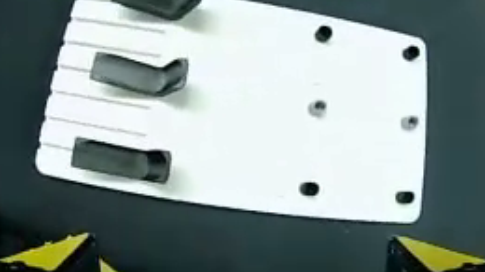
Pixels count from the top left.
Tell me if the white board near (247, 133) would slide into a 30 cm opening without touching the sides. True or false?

true

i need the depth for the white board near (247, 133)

28.4 cm

